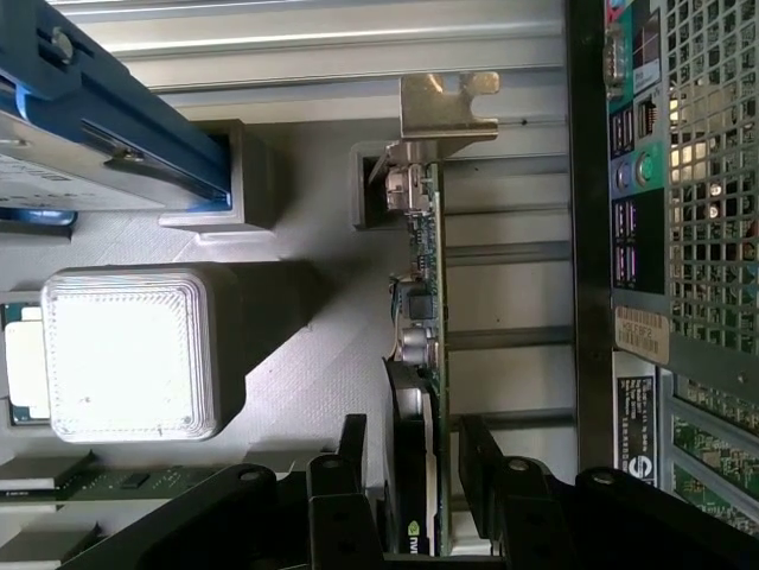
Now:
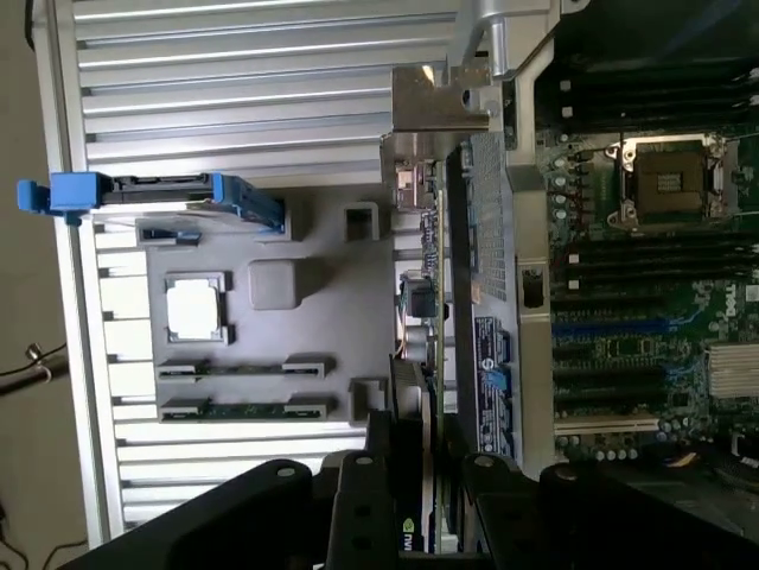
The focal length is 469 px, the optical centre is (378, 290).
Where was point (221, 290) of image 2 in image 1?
hidden
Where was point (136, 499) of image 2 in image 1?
out of view
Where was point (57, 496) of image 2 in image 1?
out of view
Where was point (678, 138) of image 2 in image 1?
out of view
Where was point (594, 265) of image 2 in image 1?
out of view
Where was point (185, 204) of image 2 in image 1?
out of view
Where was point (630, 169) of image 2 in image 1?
out of view
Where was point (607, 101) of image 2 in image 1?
out of view
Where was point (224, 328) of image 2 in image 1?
hidden
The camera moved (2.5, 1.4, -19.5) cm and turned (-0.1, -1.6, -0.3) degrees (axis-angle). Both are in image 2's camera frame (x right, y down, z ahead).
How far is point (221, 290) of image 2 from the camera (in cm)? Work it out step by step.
Same point in image 1: hidden, so can't triangulate
Depth by eye ≈ 40.4 cm
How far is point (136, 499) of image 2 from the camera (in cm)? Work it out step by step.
Same point in image 1: out of view, so can't triangulate
Depth by eye ≈ 44.0 cm
